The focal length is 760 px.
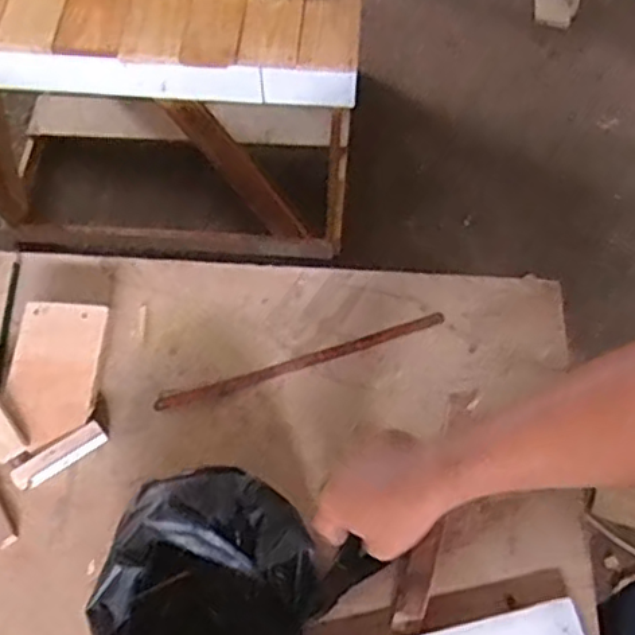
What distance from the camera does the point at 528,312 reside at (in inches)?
32.27

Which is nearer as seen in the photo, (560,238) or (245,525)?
(245,525)

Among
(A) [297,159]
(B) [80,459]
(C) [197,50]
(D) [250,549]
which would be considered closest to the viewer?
(D) [250,549]

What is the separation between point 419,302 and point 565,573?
0.317 metres

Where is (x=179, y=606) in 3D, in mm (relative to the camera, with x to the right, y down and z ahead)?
(-112, 238, 644)

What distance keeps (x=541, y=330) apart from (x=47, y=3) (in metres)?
0.998

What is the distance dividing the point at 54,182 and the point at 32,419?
4.033 ft

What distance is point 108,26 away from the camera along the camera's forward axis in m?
1.297

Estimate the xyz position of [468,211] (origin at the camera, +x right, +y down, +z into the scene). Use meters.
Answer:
(0.405, -0.282, 1.984)

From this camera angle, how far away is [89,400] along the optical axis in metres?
0.759

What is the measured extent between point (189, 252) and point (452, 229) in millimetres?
707

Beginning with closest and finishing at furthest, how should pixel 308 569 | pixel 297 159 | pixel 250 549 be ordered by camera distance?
pixel 250 549 < pixel 308 569 < pixel 297 159

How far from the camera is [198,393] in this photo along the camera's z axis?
77.7cm

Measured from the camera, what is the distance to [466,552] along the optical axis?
70.3cm

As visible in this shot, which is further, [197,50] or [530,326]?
[197,50]

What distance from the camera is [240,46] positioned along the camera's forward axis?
124.6 cm

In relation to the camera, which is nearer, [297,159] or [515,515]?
[515,515]

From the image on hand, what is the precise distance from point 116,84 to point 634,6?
1.575 m

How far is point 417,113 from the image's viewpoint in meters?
1.951

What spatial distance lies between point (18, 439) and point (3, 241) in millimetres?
1135

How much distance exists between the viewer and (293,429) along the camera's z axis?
77.3cm

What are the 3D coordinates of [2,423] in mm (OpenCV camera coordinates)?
(-289, 97, 736)

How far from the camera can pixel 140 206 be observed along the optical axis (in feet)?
6.124
